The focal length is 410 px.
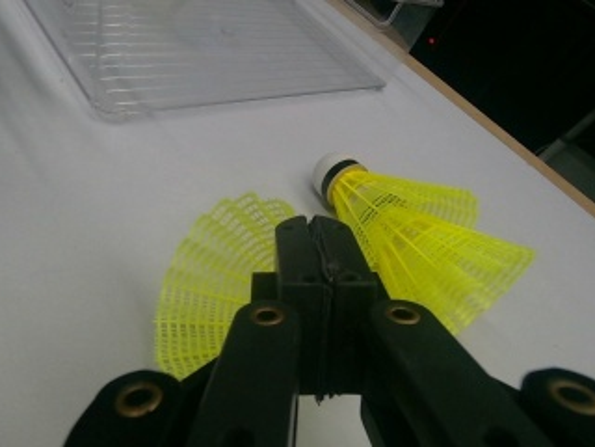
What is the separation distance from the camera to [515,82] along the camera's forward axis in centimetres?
145.9

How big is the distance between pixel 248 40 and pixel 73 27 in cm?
12.9

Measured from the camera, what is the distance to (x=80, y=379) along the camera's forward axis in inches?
4.78

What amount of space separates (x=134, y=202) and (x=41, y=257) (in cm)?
4.4

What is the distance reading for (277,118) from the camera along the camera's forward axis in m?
0.261

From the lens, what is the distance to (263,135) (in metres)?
0.243

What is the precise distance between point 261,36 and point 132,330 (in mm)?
270

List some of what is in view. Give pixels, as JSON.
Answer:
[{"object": "clear plastic tray", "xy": [198, 51]}]

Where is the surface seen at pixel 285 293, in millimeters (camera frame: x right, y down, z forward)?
(-2, 13, 78)

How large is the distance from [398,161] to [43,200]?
22.1 centimetres

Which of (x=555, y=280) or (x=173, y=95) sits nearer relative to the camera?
(x=173, y=95)

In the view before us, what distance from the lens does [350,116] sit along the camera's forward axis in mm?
302

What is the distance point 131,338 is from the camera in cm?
13.5

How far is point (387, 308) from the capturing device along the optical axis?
0.074m

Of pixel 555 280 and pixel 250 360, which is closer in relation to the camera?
pixel 250 360

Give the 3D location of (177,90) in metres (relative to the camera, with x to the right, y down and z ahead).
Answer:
(-0.071, -0.079, 0.235)

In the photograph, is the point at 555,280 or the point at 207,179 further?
the point at 555,280

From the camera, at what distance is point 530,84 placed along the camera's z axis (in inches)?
56.64
